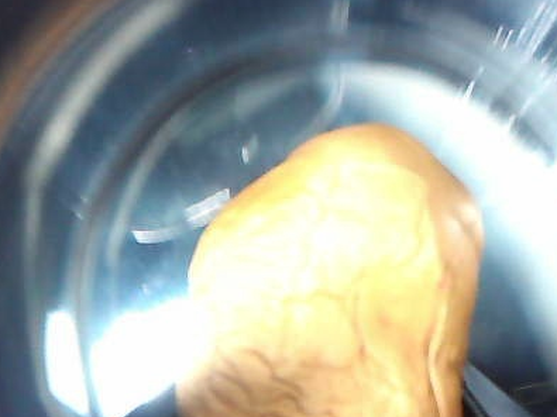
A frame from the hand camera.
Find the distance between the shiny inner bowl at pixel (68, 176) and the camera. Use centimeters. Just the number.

16.7

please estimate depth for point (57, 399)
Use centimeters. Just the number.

16.4

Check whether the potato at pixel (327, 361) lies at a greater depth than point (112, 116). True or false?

False

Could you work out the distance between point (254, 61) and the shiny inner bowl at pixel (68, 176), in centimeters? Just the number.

5.6

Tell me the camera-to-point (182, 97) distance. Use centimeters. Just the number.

16.7

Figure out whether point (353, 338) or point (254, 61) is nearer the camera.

point (353, 338)

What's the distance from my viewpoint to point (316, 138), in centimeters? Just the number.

11.2

